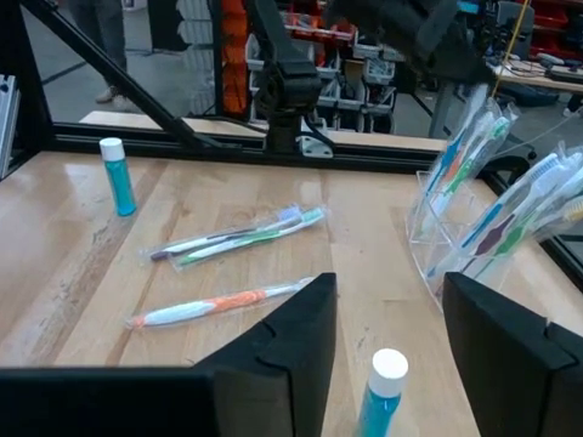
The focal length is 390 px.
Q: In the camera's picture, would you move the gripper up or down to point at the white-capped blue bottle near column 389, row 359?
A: down
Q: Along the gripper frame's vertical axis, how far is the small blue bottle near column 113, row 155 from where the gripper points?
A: 0.031 meters down
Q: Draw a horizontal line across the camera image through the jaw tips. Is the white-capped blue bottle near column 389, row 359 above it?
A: no
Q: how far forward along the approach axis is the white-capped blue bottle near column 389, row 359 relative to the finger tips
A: around 0.101 meters
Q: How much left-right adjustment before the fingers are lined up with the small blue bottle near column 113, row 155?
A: 0.280 meters to the left
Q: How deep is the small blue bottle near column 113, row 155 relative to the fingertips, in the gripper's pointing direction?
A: around 0.341 meters
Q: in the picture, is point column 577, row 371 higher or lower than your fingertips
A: lower
